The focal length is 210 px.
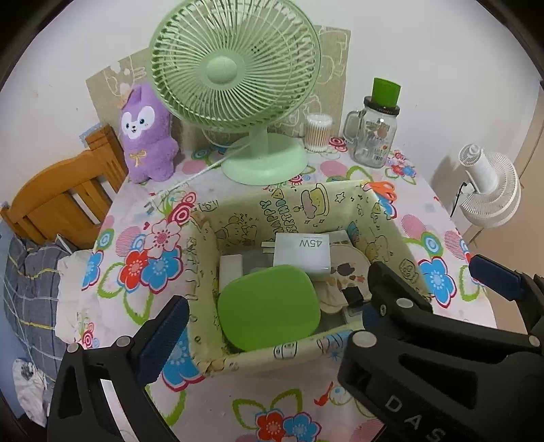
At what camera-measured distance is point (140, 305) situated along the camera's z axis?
9.24 inches

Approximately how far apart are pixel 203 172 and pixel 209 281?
0.916 feet

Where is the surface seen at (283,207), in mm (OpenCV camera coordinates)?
(9, -32, 223)

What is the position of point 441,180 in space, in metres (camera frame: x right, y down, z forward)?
(0.678, -0.232, 0.623)

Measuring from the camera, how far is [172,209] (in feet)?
1.101

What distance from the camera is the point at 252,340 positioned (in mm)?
168

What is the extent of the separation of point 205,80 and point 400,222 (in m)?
0.346

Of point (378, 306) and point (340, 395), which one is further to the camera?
point (340, 395)

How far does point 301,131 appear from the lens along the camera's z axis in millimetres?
446

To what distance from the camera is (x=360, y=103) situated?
398mm

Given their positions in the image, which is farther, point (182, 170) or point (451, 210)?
point (451, 210)

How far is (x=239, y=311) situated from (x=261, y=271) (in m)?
0.041

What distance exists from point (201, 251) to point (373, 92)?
1.246 ft

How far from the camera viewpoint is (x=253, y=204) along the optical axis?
20.9 centimetres

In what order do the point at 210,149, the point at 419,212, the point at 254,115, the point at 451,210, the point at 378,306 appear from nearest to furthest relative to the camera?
1. the point at 378,306
2. the point at 254,115
3. the point at 419,212
4. the point at 210,149
5. the point at 451,210

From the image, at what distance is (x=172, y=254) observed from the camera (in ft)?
0.927

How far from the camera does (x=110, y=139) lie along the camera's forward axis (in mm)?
341

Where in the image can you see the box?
[391, 218]

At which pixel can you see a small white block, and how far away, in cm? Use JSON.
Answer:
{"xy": [231, 269], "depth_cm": 21.8}
